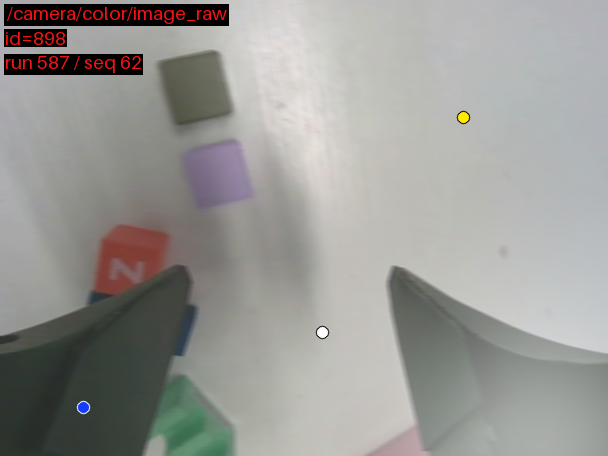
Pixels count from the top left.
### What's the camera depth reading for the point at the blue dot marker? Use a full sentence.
In this image, the depth of the point at the blue dot marker is roughly 0.08 metres.

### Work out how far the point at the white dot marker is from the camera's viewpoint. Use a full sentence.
In this image, the depth of the point at the white dot marker is roughly 0.26 metres.

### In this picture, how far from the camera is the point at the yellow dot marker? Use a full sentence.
From the viewpoint of this photo, the point at the yellow dot marker is 0.23 metres away.

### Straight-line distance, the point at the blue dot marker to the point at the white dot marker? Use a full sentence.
Taking depth into account, the point at the blue dot marker and the point at the white dot marker are 0.19 metres apart.

